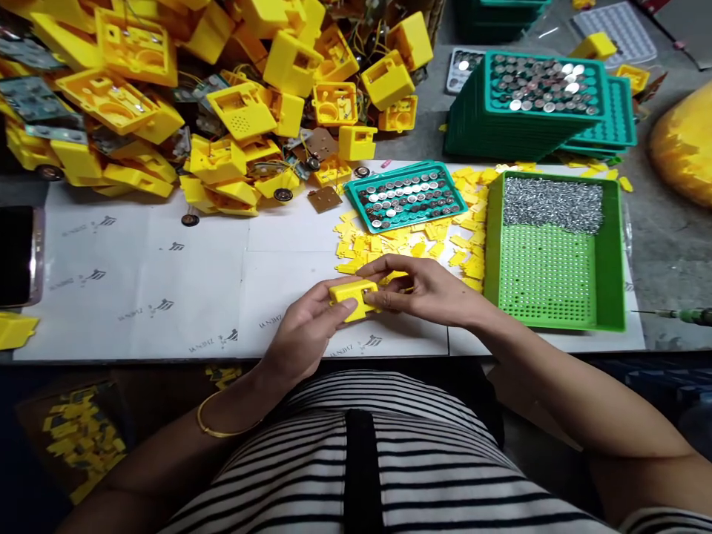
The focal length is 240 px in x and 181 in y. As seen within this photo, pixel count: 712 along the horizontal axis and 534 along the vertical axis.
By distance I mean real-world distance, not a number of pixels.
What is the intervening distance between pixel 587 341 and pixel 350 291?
32.7 cm

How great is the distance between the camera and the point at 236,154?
0.738 ft

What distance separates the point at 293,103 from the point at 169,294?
0.309m

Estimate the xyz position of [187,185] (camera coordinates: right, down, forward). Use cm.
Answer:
(-18.6, -11.9, 26.4)

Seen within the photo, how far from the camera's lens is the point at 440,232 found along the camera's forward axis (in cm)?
31.0

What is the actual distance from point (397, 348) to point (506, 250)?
0.690ft

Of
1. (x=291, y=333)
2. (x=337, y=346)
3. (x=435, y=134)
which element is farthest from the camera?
(x=435, y=134)

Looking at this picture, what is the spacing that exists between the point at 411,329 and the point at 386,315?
1.46 inches

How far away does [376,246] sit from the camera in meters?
0.298

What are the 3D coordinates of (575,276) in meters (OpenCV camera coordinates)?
(0.277, 0.016, 0.302)

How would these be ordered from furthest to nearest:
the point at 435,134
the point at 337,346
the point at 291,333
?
the point at 435,134 → the point at 337,346 → the point at 291,333

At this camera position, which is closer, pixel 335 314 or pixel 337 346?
pixel 335 314

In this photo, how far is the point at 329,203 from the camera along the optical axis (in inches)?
11.98

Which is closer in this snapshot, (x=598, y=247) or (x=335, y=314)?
(x=335, y=314)

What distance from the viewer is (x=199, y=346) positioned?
285 millimetres

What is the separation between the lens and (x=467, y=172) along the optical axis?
0.320 m

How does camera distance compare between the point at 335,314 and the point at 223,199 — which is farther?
the point at 223,199

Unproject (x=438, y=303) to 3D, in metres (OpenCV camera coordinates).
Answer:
(0.066, 0.039, 0.191)

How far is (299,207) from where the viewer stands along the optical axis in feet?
1.028

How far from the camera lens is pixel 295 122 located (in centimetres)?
24.0

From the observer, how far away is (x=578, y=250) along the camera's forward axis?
306mm

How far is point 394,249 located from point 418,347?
0.162 m

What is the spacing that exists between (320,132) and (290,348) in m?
0.295
